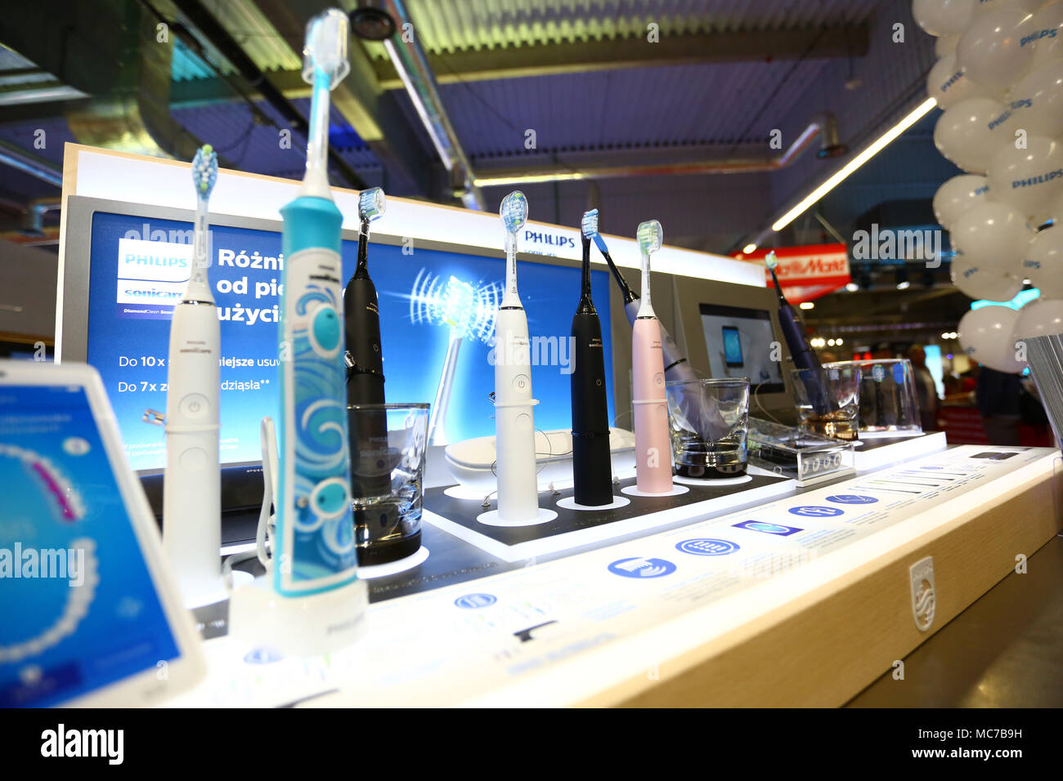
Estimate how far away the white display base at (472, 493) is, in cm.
70.9
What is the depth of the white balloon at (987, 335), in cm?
171.5
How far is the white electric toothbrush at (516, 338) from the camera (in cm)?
51.7
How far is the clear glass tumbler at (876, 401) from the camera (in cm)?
125.2
